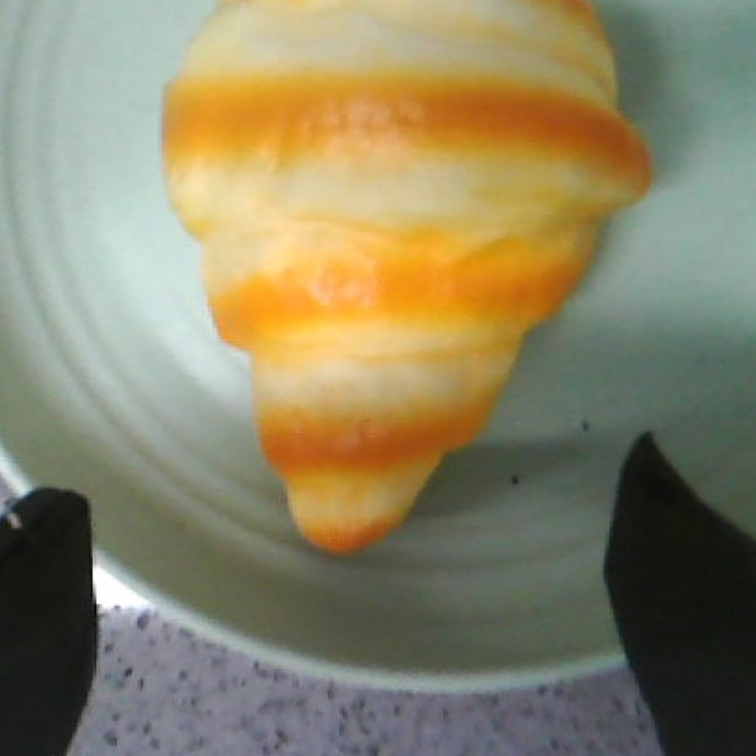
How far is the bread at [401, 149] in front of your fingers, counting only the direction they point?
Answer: about 0.037m
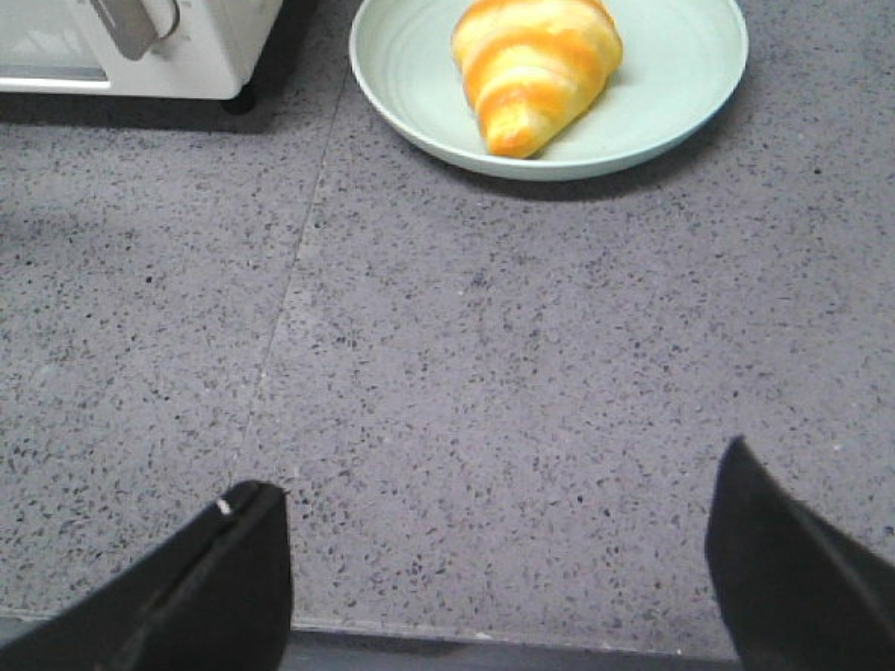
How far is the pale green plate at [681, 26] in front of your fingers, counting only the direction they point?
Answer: about 0.333m
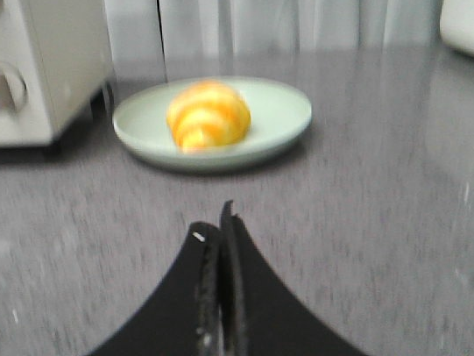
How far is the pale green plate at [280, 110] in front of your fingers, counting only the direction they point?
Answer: about 0.350m
